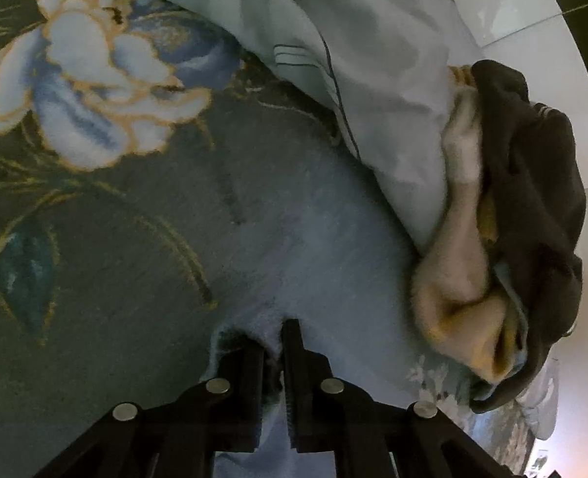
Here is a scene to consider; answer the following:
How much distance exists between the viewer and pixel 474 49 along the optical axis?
69.3 cm

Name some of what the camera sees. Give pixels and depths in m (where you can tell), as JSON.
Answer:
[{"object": "dark teal floral blanket", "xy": [68, 207], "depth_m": 0.113}, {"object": "dark grey garment", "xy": [533, 197]}, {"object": "bunched pale green quilt", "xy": [342, 26], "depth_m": 0.152}]

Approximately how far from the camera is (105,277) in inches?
4.70

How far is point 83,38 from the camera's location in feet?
0.397

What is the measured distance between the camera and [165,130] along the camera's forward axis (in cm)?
14.9

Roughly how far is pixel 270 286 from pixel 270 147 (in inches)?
3.46

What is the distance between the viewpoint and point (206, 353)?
0.464 feet

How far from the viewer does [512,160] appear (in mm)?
203

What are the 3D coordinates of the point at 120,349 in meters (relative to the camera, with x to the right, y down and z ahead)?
(-0.079, 0.051, 0.117)

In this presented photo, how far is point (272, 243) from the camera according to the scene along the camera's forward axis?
0.581ft

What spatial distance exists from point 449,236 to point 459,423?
276 millimetres

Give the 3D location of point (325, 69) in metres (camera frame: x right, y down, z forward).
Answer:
(0.021, -0.103, 0.163)

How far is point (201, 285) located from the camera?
147 mm

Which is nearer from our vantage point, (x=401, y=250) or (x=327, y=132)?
(x=327, y=132)

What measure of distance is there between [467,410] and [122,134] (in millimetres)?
475

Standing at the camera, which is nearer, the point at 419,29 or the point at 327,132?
the point at 419,29

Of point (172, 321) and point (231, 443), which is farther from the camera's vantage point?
point (172, 321)

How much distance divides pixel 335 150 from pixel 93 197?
17.1 cm
